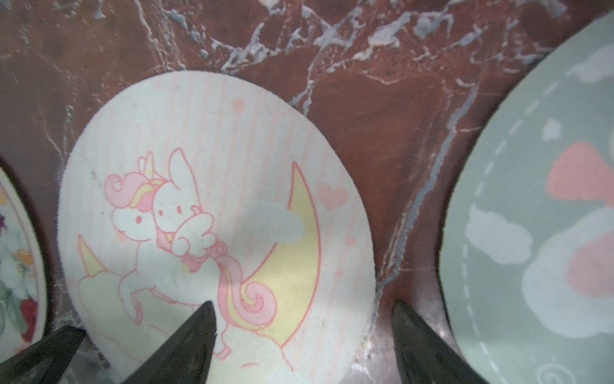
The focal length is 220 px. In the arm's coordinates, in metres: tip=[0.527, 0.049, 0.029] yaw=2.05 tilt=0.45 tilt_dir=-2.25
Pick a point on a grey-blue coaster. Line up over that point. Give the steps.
Grey-blue coaster: at (531, 232)
Spot straight below the gripper: (306, 300)
Gap right in the picture ≈ 0.088 m
Gap up in the picture ≈ 0.037 m
Picture right, in the arm's axes = (cos(yaw), sin(yaw)) = (cos(2.05), sin(2.05)) = (-0.461, 0.887)
Picture up, in the arm's axes = (-sin(yaw), cos(yaw)) = (-0.887, -0.461)
Move = gap right * picture right + gap up * picture up = 0.088 * (-0.461, 0.887) + 0.037 * (-0.887, -0.461) = (-0.073, 0.061) m
Goal = tip + move = (0.527, 0.049) + (-0.073, 0.061) = (0.454, 0.110) m
Distance to move = sqrt((-0.073)^2 + 0.061^2) = 0.095 m
Lined up before moving (within 0.02 m)? 0.095 >= 0.02, so no
